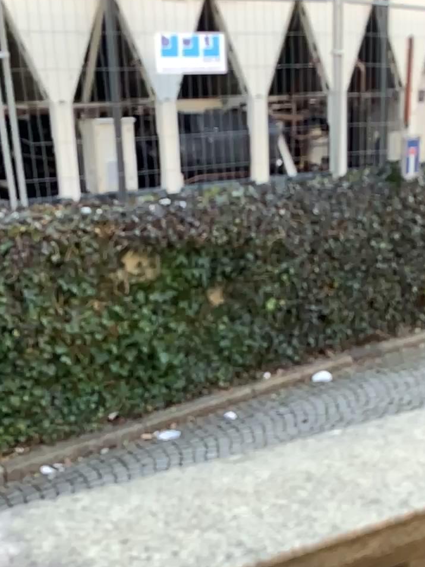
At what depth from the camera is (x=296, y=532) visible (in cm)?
124

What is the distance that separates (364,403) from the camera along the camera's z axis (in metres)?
1.80

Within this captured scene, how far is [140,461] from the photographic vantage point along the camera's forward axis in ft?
4.91

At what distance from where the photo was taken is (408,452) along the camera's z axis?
1.53 meters

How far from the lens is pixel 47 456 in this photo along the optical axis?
5.00 feet

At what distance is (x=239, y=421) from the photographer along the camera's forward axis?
1716 mm

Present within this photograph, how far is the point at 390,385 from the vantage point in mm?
1909

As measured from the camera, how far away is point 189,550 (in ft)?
3.84
